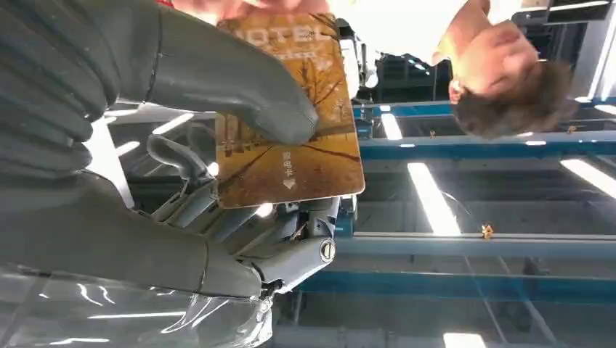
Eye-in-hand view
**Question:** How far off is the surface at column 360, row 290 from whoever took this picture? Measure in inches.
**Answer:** 90.4 inches

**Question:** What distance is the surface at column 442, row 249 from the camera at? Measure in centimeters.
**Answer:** 231.6 centimeters

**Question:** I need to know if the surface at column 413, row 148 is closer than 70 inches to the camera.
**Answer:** no

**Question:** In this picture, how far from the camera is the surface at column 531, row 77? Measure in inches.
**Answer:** 24.6 inches

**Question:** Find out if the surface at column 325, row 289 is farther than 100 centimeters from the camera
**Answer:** yes

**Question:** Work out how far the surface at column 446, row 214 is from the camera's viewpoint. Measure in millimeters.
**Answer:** 2605 millimeters

